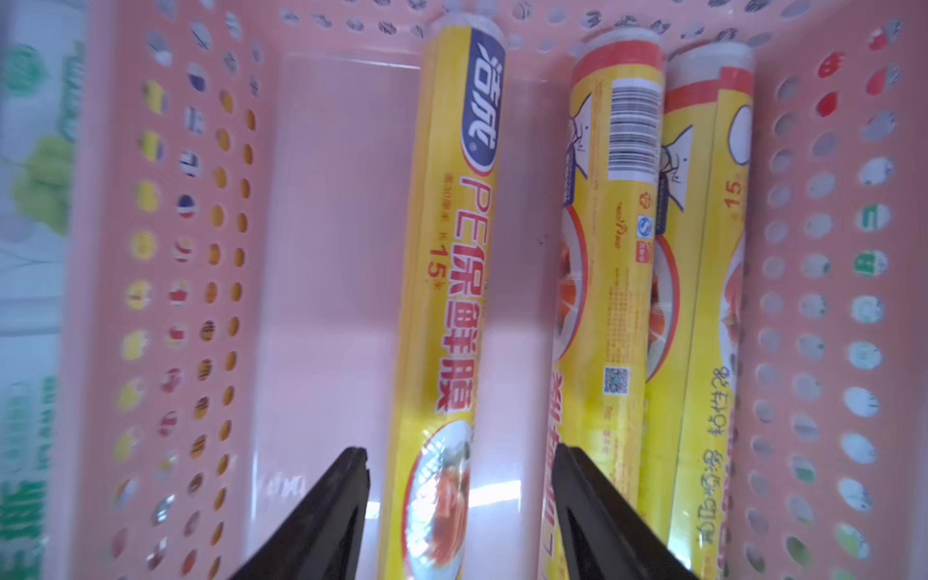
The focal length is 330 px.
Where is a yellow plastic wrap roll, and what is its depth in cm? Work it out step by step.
Location: (452, 190)
Edges: (402, 295), (483, 302)
Apparent span = √((483 − 402)² + (302 − 295)²) = 81 px
True span ≈ 3.6 cm
Depth = focal length × true span / apparent span = 330 × 3.6 / 81 = 14.7 cm
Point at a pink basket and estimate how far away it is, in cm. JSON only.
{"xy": [301, 79], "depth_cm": 16.8}
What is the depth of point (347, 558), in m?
0.08
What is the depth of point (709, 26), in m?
0.14
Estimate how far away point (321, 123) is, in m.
0.17
